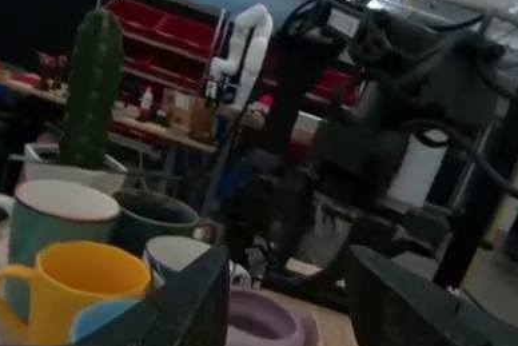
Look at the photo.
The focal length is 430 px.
Looking at the gripper, is the blue mug at column 96, row 311 off to its left or its right? Reply in plain English.

From what I can see, left.

Looking at the gripper, is the green mug at column 60, row 211 off to its left or its right? Reply in plain English.

From what I can see, left.

Along the line the hand is pointing, how far ahead of the fingertips does the blue mug at column 96, row 311 lie, in centimeters? No need to be exact. Reply in plain English.

About 16 centimeters, forward only.

Measured only along the gripper's pointing direction, how far away from the fingertips is the green mug at column 60, row 211, in centimeters? No need to be exact. Reply in plain English.

That'd be 26 centimeters.

